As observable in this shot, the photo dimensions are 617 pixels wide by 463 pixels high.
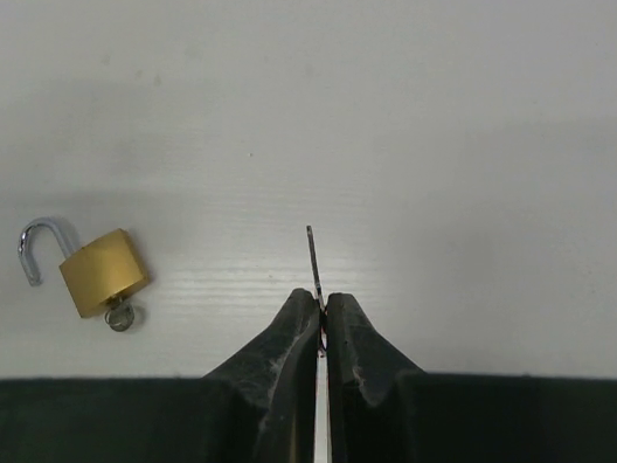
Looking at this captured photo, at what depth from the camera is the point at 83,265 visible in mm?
297

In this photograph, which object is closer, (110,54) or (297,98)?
(297,98)

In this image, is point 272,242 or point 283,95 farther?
point 283,95

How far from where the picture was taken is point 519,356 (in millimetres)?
259

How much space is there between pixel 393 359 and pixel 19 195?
0.34 meters

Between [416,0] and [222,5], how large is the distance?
14.1cm

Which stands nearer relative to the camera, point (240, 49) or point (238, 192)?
point (238, 192)

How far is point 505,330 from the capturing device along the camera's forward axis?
0.26 metres

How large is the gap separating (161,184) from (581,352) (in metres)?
0.28

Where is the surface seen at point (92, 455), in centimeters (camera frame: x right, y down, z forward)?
(-1.4, 1.5, 3.0)

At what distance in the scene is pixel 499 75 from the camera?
11.79 inches

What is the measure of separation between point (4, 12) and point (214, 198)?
238 mm

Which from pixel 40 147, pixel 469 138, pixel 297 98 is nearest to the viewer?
pixel 469 138

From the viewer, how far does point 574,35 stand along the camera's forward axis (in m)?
0.30

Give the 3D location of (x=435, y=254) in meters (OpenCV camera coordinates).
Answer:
(0.079, 0.014, 0.280)

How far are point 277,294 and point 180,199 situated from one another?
94 mm

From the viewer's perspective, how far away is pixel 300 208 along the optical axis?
0.30 metres

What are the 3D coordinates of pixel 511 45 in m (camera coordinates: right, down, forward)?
(0.137, -0.125, 0.303)

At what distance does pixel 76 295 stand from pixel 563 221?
307 mm

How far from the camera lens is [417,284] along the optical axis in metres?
0.28

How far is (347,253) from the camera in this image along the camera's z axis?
0.947 ft

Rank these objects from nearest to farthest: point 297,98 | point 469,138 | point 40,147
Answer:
point 469,138
point 297,98
point 40,147

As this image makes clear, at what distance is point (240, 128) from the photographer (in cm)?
31.9
